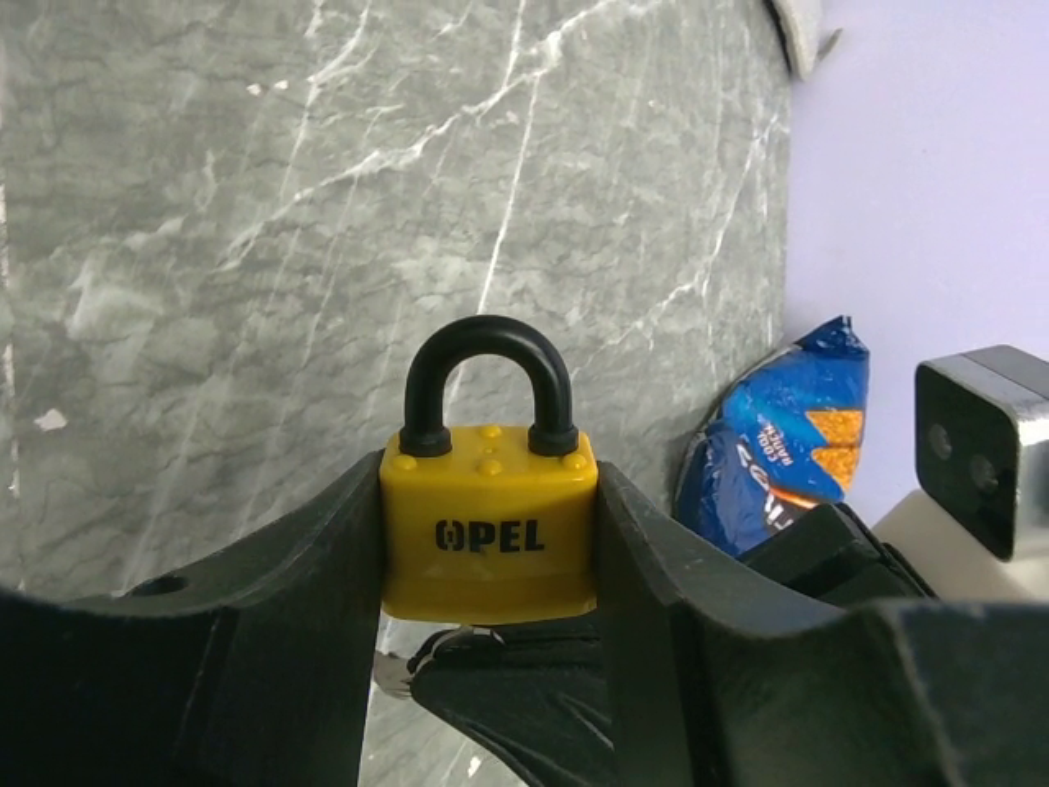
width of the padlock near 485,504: 42 mm
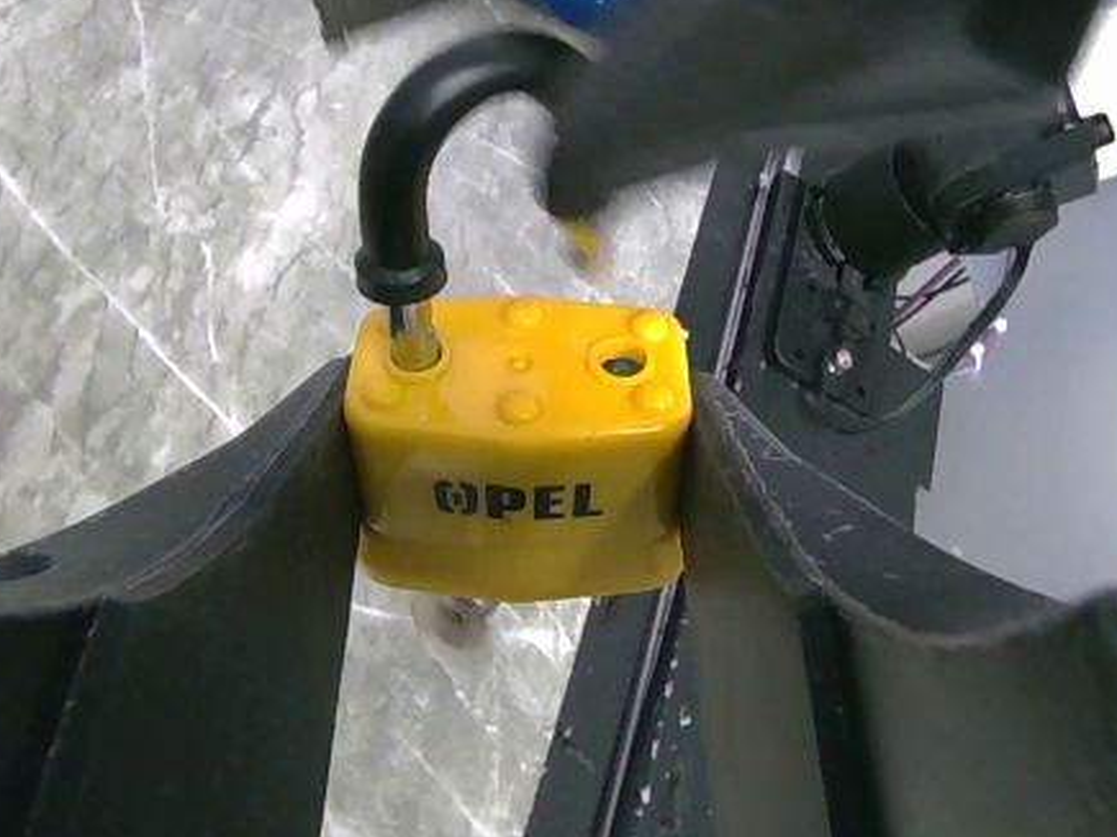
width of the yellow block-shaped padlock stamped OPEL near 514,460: 41 mm
